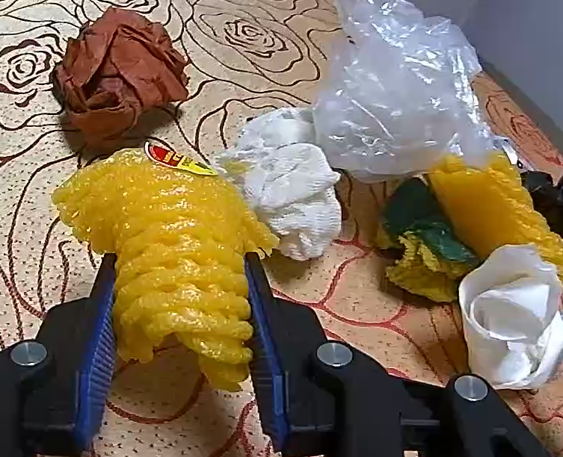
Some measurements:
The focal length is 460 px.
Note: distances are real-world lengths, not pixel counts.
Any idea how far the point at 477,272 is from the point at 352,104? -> 7.9cm
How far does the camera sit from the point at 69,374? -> 7.3cm
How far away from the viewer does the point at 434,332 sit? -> 20.0cm
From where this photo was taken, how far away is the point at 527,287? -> 15.3cm
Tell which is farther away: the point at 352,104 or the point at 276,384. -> The point at 352,104
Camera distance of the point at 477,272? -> 15.6cm
